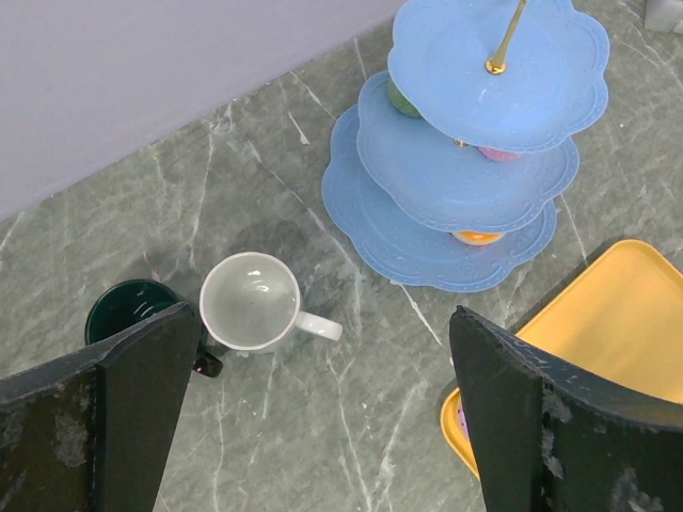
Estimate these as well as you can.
Operator: am i right that the point at (472,382) is further from camera than the point at (583,384)
Reply YES or NO.
Robot: YES
Operator: am i right that the point at (614,194) is further from camera than the point at (258,256)
Reply YES or NO.
Robot: YES
Operator: am i right that the point at (474,190) is further from camera than the point at (489,31)
Reply YES or NO.
Robot: YES
Operator: How far is the point at (131,435) from me, looking through this camera?
Robot: 0.102 m
Operator: Please compute the straight-line distance between the point at (131,435) and the point at (258,256).
Robot: 0.317 m
